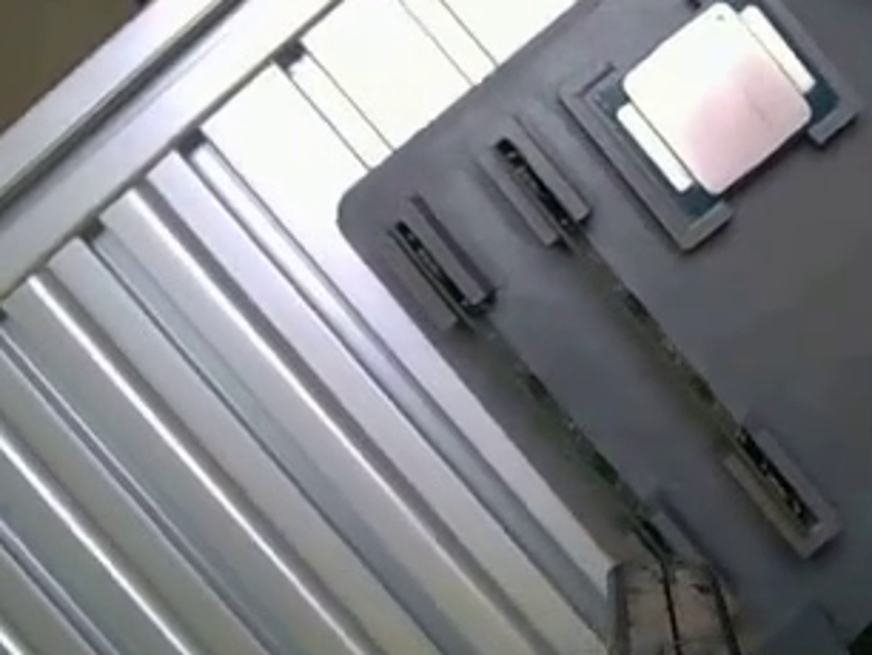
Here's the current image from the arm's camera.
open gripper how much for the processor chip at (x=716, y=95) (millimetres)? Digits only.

48

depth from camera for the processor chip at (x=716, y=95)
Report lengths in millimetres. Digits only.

309

